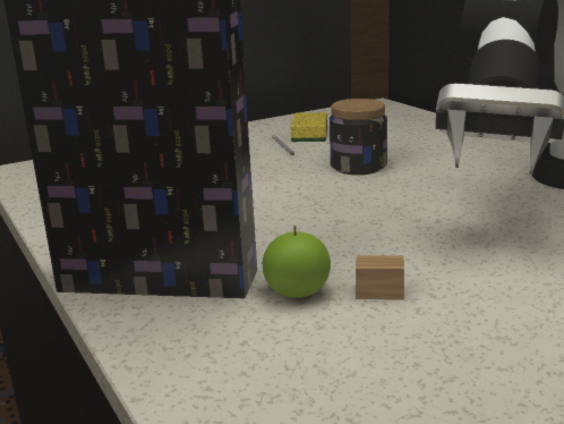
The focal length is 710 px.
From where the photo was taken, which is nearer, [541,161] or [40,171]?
[40,171]

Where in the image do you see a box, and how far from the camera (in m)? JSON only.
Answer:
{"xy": [138, 132], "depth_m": 0.649}

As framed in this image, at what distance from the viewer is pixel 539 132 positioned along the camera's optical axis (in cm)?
69.5

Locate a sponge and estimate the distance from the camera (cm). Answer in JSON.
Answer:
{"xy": [309, 127], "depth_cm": 118.7}

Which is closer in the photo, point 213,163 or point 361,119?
point 213,163

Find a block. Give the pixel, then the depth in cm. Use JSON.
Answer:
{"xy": [379, 277], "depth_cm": 67.2}

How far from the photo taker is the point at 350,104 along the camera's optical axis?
1021 mm

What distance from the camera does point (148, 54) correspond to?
2.037 ft

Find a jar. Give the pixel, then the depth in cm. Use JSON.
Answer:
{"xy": [358, 136], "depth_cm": 99.7}

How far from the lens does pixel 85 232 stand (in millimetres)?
697

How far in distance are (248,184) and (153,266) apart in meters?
0.122

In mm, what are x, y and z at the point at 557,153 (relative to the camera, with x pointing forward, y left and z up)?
(945, -371, 78)

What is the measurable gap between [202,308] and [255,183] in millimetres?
359

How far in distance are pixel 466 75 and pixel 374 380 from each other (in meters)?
0.857

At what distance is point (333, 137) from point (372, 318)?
16.70 inches

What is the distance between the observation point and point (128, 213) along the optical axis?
2.237 ft

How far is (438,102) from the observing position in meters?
0.733

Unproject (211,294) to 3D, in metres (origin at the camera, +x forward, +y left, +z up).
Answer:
(0.700, 0.069, -0.080)

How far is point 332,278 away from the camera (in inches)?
28.64

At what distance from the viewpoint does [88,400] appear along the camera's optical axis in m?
1.506

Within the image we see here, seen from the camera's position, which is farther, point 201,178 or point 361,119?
point 361,119
